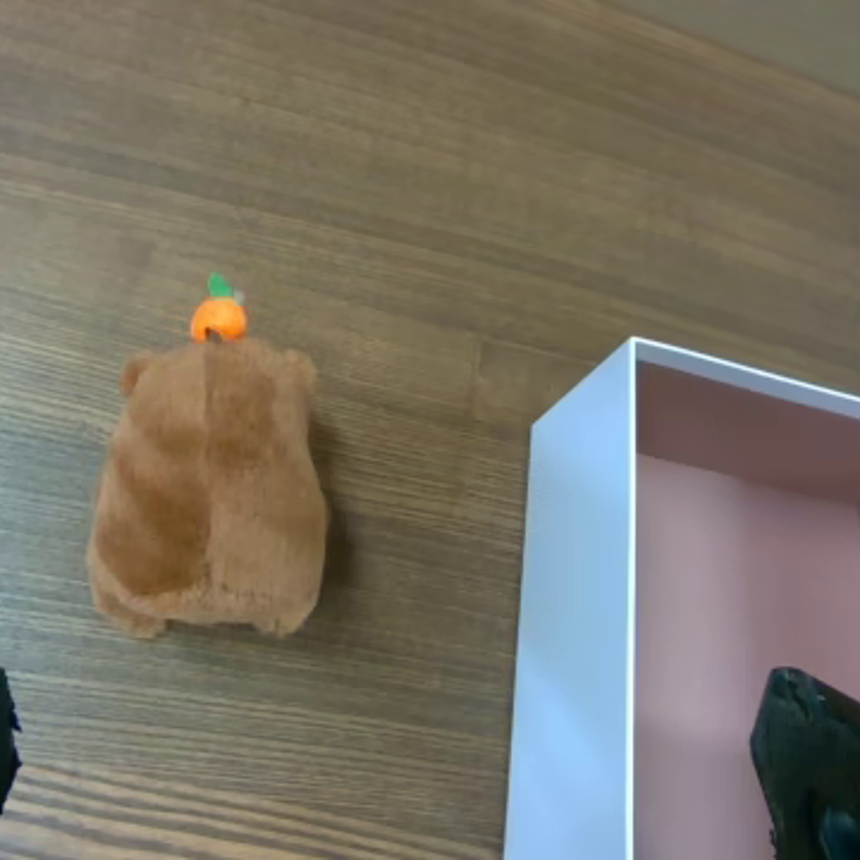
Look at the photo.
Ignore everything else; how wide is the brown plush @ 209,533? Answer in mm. Roughly 70 millimeters
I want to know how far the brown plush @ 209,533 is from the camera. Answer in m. Roughly 0.235 meters
